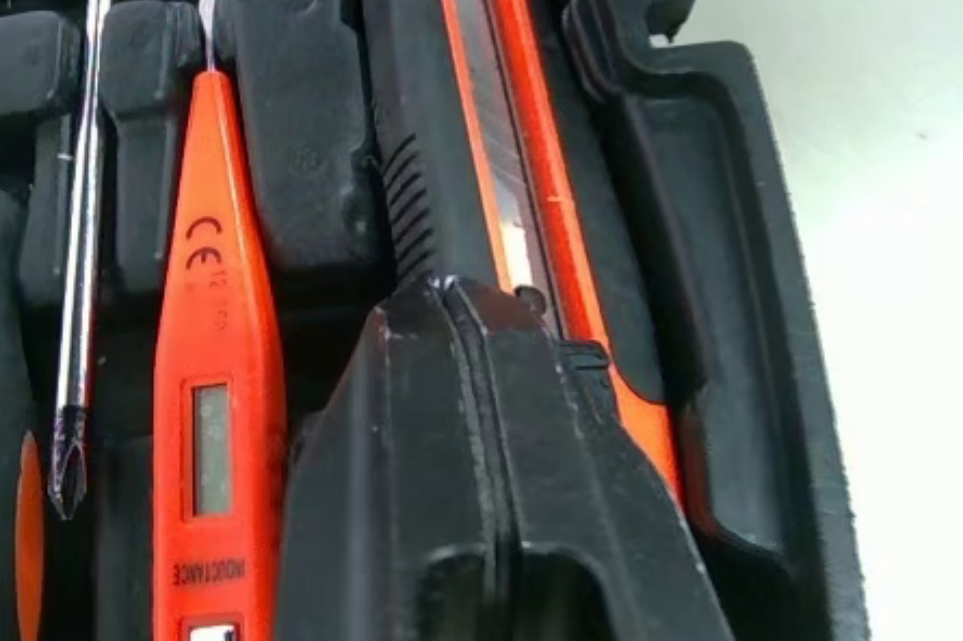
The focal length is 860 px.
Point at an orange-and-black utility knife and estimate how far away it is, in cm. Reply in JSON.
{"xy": [477, 185], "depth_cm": 11.5}
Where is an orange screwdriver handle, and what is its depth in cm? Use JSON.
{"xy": [217, 371], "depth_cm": 11.2}
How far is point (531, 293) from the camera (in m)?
0.11
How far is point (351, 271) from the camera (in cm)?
11.9
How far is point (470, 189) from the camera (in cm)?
11.4
